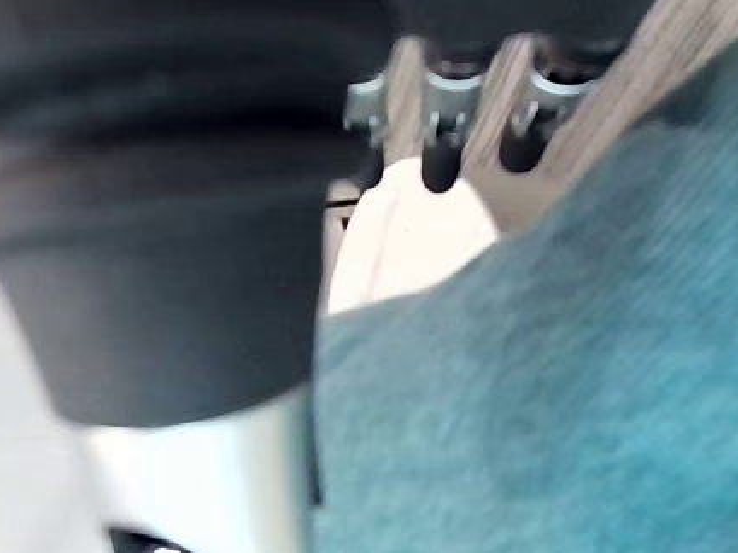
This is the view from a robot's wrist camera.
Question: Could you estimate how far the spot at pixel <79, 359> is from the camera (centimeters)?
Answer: 6.0 centimeters

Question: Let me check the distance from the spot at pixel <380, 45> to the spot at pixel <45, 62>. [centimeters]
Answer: 3.6 centimeters

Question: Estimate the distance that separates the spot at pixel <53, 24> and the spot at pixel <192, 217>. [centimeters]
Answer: 2.0 centimeters

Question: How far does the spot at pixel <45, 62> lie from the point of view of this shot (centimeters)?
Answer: 4.7 centimeters

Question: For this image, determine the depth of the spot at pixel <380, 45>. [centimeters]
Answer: 6.4 centimeters

